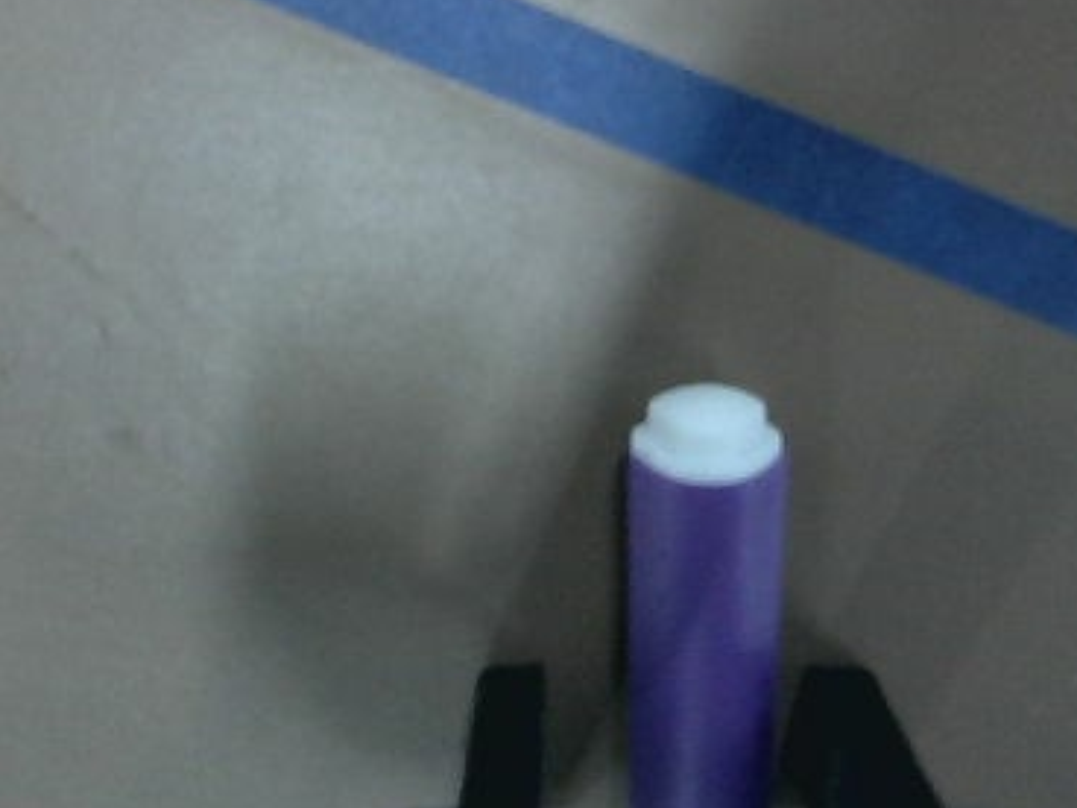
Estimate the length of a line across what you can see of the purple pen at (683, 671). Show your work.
Real size ≈ 1.5 cm
Edge pixels: (630, 671), (774, 671)
Apparent size = 774 − 630 = 144 px
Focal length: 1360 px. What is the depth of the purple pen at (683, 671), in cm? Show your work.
Depth = focal length × real size ÷ apparent size = 1360 × 1.5 ÷ 144 = 14.2 cm
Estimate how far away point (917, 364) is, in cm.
14.2
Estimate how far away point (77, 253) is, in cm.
14.1
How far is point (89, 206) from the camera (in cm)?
14.0
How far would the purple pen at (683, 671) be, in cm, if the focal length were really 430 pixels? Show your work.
Depth = focal length × real size ÷ apparent size = 430 × 1.5 ÷ 144 = 4.5 cm
